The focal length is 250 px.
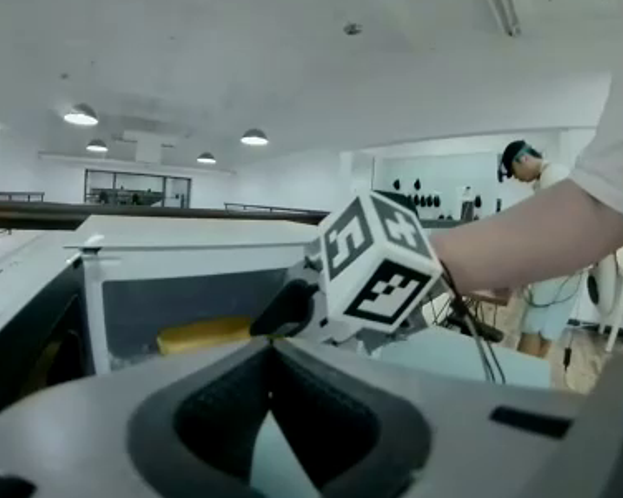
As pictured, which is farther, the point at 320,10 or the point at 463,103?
the point at 463,103

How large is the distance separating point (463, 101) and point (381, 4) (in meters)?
1.712

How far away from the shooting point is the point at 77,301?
13.3cm

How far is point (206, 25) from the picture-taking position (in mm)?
2263

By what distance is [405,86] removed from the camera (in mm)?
3368

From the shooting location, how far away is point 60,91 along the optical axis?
2.533 meters

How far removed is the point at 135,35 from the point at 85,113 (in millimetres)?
1319

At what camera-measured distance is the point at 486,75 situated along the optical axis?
2.682 meters

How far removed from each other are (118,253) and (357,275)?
0.641 ft

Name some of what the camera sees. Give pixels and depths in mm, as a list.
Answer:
- tub (204, 333): 378 mm

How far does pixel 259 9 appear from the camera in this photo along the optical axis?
213.5 centimetres

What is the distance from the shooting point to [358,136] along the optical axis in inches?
164.90

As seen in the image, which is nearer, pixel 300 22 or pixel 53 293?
pixel 53 293

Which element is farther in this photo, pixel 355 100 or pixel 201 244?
pixel 355 100

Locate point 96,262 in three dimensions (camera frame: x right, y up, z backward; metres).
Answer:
(-0.178, -0.017, -0.165)

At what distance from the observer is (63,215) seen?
1.535 feet

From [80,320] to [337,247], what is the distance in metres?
0.208

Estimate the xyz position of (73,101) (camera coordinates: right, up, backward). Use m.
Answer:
(-4.443, 2.688, -2.917)
